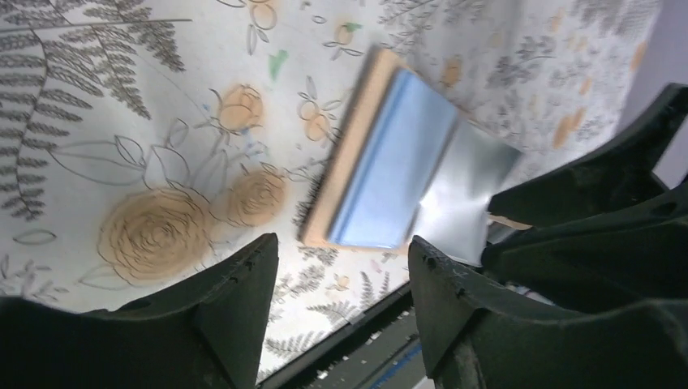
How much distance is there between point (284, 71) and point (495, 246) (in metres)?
0.132

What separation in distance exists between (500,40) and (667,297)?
18.0cm

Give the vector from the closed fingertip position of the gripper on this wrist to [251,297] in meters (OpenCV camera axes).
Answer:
(-0.027, 0.012, -0.043)

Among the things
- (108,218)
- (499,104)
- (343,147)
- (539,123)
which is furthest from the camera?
(539,123)

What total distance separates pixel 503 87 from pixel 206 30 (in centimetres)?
22.5

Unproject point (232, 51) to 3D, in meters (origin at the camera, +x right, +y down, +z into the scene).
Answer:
(-0.041, -0.053, 0.126)

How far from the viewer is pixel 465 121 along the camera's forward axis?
239 millimetres

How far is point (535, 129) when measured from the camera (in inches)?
13.18

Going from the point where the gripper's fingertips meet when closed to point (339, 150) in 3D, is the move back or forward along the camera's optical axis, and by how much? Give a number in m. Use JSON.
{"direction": "forward", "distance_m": 0.028}

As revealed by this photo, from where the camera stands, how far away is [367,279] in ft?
0.772

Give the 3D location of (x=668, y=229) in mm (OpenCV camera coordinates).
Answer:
(126, 12, 134)

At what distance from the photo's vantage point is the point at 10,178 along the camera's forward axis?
9.8cm

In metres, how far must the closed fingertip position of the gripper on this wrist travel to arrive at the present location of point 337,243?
0.048

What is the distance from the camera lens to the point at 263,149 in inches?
5.84

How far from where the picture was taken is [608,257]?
151 millimetres

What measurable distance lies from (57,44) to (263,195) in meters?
0.085

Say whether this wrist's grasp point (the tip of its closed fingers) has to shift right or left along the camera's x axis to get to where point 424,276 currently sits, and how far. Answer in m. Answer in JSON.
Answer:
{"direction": "right", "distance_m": 0.028}

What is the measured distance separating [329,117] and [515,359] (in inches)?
5.23

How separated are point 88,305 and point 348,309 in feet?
0.490

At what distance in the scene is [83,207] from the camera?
0.369ft

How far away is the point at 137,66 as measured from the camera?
0.109 metres

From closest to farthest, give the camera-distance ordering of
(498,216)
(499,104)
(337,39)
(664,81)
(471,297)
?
(471,297) < (337,39) < (498,216) < (499,104) < (664,81)

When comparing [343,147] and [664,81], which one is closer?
[343,147]

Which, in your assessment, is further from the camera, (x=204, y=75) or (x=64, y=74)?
(x=204, y=75)

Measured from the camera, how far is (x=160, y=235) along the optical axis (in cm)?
13.2

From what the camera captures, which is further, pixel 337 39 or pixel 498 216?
pixel 498 216

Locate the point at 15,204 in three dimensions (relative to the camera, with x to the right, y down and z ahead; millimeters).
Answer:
(-97, 2, 101)
